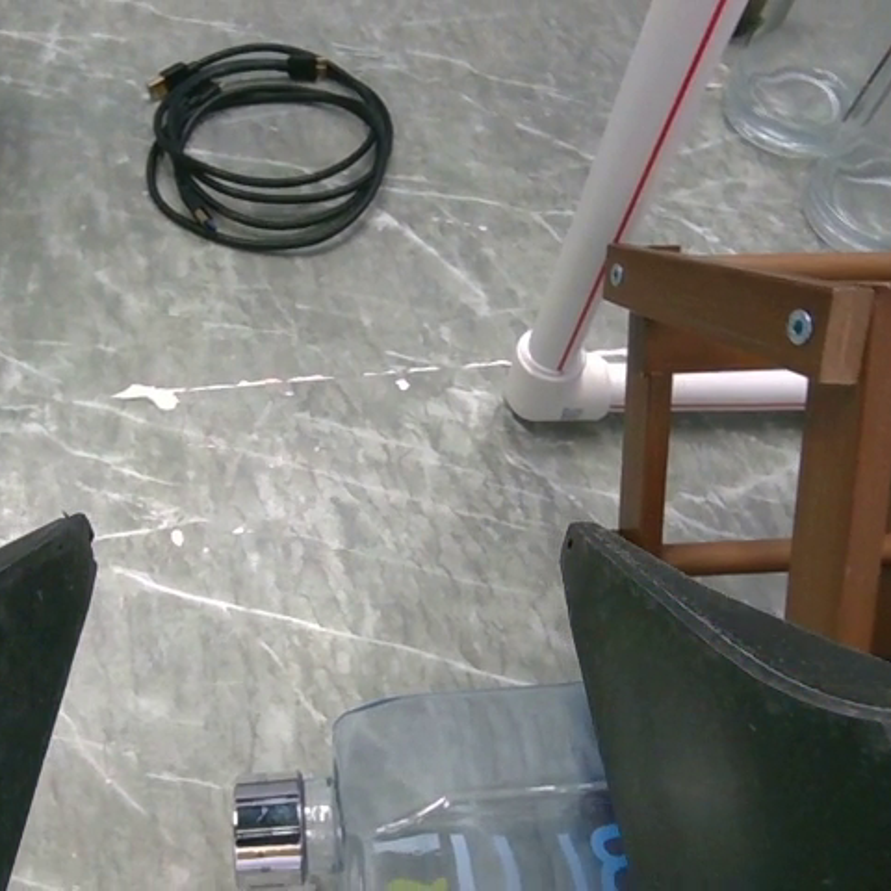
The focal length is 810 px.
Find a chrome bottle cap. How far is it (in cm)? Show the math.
Location: (271, 815)
Edges: (232, 830), (305, 830)
Apparent size = 305 - 232 = 73 px
Physical size ≈ 2.3 cm
Distance = focal length * physical size / apparent size = 810 * 2.3 / 73 = 25.5 cm
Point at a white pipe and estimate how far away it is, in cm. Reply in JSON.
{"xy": [671, 101], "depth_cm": 24.9}
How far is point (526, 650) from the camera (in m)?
0.363
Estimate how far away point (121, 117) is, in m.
0.533
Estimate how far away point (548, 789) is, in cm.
24.7
